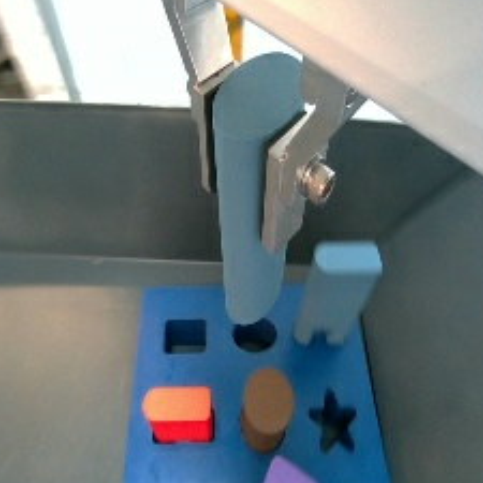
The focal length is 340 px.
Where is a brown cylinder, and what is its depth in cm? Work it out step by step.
Location: (265, 406)
Endpoints: (243, 410), (293, 410)
Size in pixels = 293 − 243 = 50 px
True size ≈ 3.9 cm
Depth = focal length × true size / size in pixels = 340 × 3.9 / 50 = 26.5 cm
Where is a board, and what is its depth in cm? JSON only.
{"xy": [224, 370], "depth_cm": 32.8}
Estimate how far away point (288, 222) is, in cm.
13.4
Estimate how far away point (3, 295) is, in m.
0.412
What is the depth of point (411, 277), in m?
0.376
